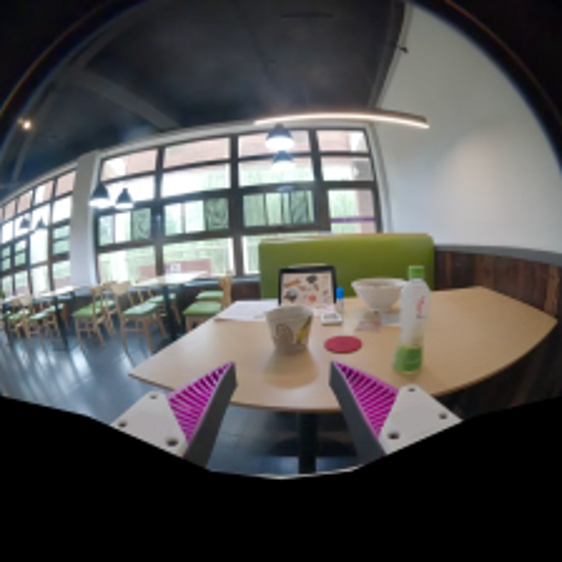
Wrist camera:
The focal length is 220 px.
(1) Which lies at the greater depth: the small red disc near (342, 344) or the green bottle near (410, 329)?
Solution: The small red disc.
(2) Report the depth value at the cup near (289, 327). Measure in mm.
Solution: 426 millimeters.
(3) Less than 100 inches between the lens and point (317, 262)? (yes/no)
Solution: Yes.
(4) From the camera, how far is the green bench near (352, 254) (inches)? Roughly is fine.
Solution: 55 inches.
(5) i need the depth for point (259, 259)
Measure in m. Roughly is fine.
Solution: 1.51 meters.
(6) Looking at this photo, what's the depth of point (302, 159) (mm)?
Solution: 3000 millimeters.
